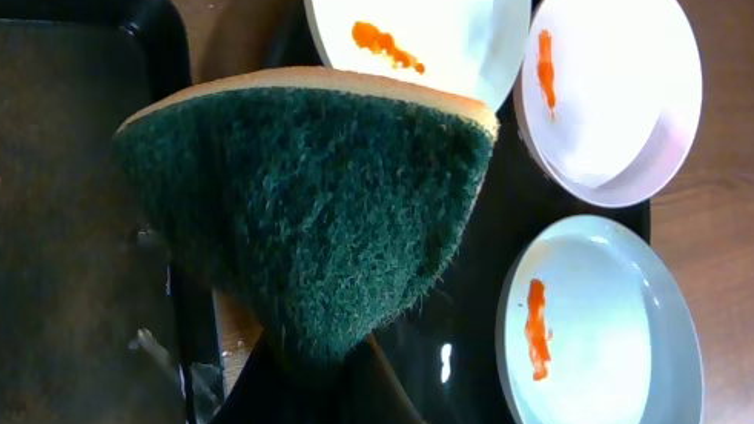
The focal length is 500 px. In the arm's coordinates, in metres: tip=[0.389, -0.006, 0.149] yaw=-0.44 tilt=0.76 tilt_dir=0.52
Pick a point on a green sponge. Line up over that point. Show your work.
Green sponge: at (306, 209)
Spot straight below the gripper: (157, 269)
Error right in the picture ≈ -0.015 m (measured parallel to the ground, though from here the point appears right of the landing spot)
Error up in the picture ≈ 0.023 m
Picture right, in the arm's axes = (cos(yaw), sin(yaw)) = (cos(-0.44), sin(-0.44)) = (0.905, -0.426)
Picture up, in the arm's axes = (-sin(yaw), cos(yaw)) = (0.426, 0.905)
Move = error right × picture right + error up × picture up = -0.015 × (0.905, -0.426) + 0.023 × (0.426, 0.905) = (-0.004, 0.027) m
Target = tip + move = (0.389, -0.006) + (-0.004, 0.027) = (0.385, 0.021) m
Distance to move = √((-0.004)² + 0.027²) = 0.027 m
Already lined up (within 0.02 m)? 0.027 ≥ 0.02, so no
